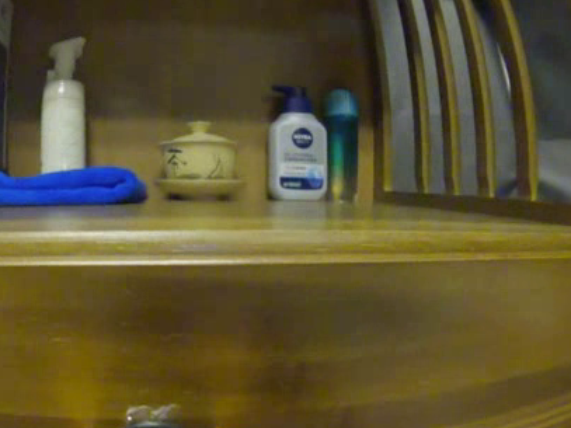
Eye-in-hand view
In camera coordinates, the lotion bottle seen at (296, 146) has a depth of 47cm.
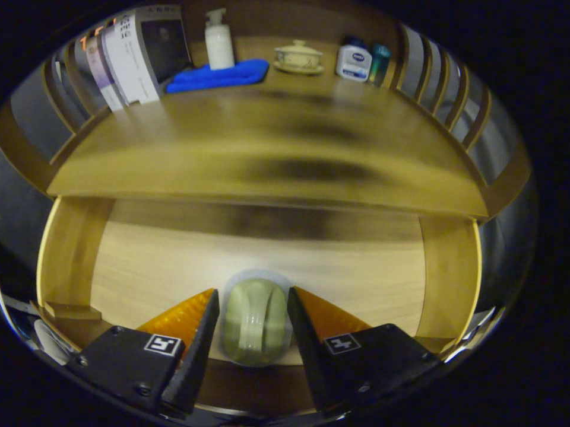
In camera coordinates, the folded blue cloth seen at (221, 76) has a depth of 18cm.
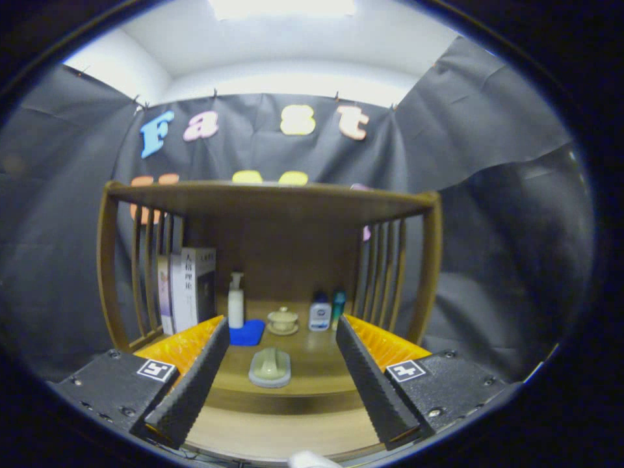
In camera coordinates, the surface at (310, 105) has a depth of 107cm.
